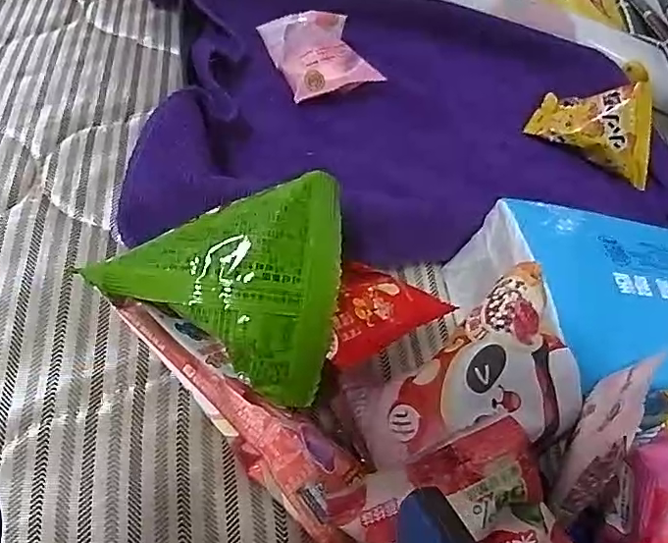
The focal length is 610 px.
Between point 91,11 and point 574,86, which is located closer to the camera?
point 91,11

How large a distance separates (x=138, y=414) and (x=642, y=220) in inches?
12.92

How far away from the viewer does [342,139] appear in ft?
1.020

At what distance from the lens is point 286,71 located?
319 mm

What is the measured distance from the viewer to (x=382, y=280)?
8.63 inches

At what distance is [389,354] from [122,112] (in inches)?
7.15

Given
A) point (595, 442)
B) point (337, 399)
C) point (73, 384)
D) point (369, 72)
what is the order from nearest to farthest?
point (595, 442) → point (73, 384) → point (337, 399) → point (369, 72)

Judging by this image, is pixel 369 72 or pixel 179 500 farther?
pixel 369 72

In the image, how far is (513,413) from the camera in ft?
0.579

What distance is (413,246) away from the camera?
0.845 ft

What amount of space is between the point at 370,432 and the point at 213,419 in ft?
0.170

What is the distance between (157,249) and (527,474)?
0.132 m

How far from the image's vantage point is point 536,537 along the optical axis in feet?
0.522

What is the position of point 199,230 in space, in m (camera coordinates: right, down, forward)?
(-0.042, -0.013, 0.185)

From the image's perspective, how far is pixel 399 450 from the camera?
0.592 feet

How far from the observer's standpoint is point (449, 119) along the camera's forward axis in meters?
0.356

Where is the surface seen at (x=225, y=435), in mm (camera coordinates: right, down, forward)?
(-37, 57, 201)

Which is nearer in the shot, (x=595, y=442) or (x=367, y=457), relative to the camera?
(x=595, y=442)

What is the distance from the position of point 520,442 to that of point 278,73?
0.244 meters

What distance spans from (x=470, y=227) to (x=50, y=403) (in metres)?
0.183

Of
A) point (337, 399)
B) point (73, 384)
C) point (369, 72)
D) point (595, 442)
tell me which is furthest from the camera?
point (369, 72)

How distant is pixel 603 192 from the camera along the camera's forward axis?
366mm

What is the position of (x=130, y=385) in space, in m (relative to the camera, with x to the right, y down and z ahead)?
(-0.071, 0.040, 0.201)
